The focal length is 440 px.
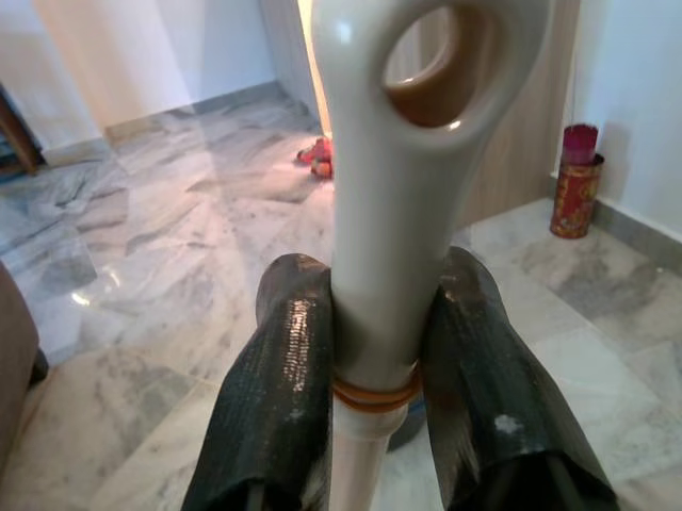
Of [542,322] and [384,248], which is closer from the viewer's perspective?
[384,248]

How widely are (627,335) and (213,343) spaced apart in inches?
38.83

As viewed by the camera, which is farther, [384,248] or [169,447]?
[169,447]

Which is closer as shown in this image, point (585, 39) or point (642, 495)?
point (642, 495)

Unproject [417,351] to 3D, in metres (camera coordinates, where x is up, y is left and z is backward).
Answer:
(-0.020, -0.014, -0.087)

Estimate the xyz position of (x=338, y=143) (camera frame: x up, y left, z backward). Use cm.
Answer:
(1.6, 0.1, -6.3)

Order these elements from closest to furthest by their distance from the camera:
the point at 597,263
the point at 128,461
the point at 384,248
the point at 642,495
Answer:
the point at 384,248, the point at 642,495, the point at 128,461, the point at 597,263

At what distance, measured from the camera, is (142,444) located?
3.136 ft

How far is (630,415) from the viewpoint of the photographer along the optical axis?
0.85m

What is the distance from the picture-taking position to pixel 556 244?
1.24 meters

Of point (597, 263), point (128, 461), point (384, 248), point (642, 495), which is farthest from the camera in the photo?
point (597, 263)

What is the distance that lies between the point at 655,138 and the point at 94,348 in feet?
5.01

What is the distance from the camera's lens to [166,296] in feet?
4.38

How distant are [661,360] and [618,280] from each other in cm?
23.9

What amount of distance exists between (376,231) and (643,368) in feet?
3.50

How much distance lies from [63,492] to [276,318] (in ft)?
3.68

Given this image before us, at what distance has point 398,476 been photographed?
2.695ft

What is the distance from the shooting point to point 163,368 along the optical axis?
1108mm

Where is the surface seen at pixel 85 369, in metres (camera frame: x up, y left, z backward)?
(-0.309, 0.685, -1.150)

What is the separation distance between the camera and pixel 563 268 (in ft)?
3.78

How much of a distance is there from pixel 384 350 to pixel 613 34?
4.131 feet

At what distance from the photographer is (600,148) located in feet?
3.85

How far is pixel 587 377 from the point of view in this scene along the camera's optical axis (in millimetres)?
905
